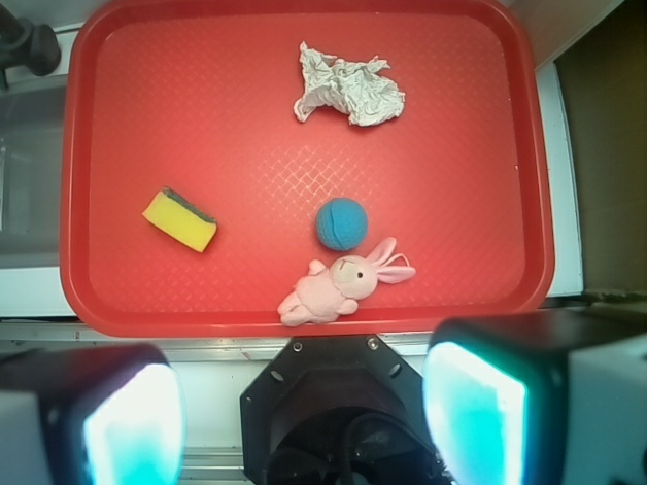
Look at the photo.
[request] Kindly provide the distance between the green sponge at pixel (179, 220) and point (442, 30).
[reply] 28.7 cm.
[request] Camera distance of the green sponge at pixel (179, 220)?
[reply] 25.1 cm.
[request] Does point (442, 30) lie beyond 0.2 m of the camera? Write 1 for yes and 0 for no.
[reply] 1
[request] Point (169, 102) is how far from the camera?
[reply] 28.6 cm.
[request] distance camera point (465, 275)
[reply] 29.0 cm.
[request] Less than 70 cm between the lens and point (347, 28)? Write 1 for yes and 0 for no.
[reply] 1
